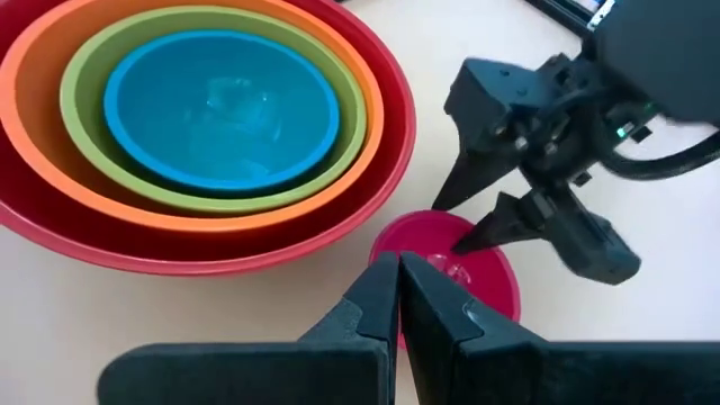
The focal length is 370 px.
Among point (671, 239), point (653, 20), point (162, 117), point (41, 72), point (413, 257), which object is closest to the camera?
point (413, 257)

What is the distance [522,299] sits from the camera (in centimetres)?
33.5

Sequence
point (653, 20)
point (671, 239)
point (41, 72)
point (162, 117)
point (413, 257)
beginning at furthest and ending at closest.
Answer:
point (671, 239) > point (162, 117) > point (41, 72) > point (653, 20) > point (413, 257)

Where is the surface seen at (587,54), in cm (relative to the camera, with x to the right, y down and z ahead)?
(12.8, -8.7, 20.6)

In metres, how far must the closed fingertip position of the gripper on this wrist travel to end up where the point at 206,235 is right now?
0.115

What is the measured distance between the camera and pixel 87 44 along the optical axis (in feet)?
0.751

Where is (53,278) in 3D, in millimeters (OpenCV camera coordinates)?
(-208, 49, 242)

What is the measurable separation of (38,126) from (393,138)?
8.03 inches

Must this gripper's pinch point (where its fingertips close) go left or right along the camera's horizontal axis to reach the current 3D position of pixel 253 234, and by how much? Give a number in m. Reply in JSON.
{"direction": "left", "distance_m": 0.068}

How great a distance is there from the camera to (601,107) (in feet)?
0.634

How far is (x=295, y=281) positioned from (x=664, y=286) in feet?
1.305

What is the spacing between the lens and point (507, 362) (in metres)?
0.042

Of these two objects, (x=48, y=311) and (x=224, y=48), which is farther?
(x=224, y=48)

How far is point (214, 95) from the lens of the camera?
0.927ft

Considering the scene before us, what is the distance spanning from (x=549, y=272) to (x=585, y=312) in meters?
0.048

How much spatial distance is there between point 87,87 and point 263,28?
0.130 m

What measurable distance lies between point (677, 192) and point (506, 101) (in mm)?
455

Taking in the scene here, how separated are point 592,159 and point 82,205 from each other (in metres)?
0.273

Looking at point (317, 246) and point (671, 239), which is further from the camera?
point (671, 239)

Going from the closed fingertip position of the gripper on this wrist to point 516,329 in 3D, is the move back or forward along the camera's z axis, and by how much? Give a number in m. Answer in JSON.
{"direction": "back", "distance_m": 0.046}

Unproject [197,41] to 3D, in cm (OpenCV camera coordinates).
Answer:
(-12.3, -12.2, 26.8)

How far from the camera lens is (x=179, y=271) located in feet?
0.517

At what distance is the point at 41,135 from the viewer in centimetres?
19.2

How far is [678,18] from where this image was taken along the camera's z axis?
6.17 inches

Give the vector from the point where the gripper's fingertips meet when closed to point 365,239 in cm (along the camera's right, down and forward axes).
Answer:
(-0.8, 1.0, 21.3)

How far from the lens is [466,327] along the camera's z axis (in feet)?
0.206

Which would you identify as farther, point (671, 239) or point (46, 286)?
point (671, 239)
